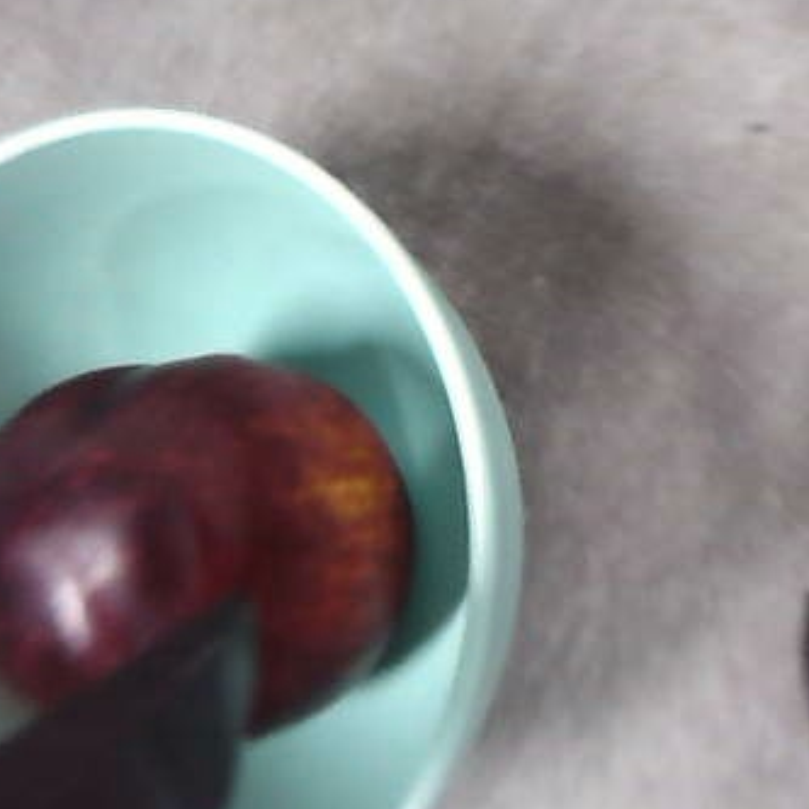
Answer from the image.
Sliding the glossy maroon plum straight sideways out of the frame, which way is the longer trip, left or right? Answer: Right.
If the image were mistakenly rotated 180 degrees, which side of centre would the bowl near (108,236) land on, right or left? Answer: Right.
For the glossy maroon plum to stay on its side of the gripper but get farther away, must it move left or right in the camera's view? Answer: Left.
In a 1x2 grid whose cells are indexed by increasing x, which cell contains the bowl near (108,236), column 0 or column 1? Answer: Column 0.
